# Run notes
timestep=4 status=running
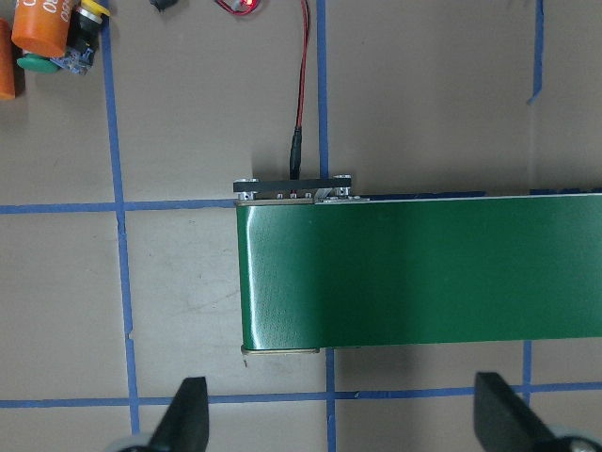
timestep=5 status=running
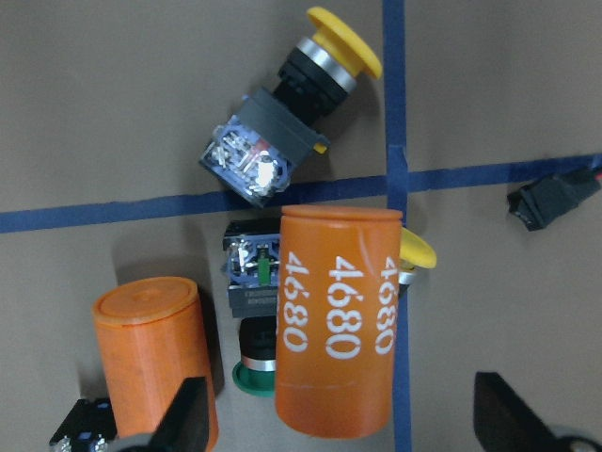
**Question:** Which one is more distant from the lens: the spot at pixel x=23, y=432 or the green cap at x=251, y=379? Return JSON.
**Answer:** {"estimate": "spot at pixel x=23, y=432"}

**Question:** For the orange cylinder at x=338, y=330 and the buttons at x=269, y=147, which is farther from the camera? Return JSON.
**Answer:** {"estimate": "buttons"}

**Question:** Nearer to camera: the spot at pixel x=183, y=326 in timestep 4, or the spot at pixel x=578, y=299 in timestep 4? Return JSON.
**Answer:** {"estimate": "spot at pixel x=578, y=299 in timestep 4"}

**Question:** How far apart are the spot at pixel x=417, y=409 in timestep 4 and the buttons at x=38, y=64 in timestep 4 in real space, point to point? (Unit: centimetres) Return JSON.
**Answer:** {"estimate_cm": 58.9}

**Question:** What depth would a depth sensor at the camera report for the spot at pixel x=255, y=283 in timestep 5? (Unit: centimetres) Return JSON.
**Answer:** {"estimate_cm": 18.9}

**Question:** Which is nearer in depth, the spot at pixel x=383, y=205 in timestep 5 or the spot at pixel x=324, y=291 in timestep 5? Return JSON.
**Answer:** {"estimate": "spot at pixel x=324, y=291 in timestep 5"}

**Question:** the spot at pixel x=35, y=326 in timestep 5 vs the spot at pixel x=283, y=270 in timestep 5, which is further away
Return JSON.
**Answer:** {"estimate": "spot at pixel x=35, y=326 in timestep 5"}

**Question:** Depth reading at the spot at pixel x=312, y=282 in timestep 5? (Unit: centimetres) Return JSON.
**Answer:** {"estimate_cm": 14.1}

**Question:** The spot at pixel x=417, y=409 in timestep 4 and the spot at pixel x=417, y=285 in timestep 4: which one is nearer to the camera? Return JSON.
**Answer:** {"estimate": "spot at pixel x=417, y=285 in timestep 4"}

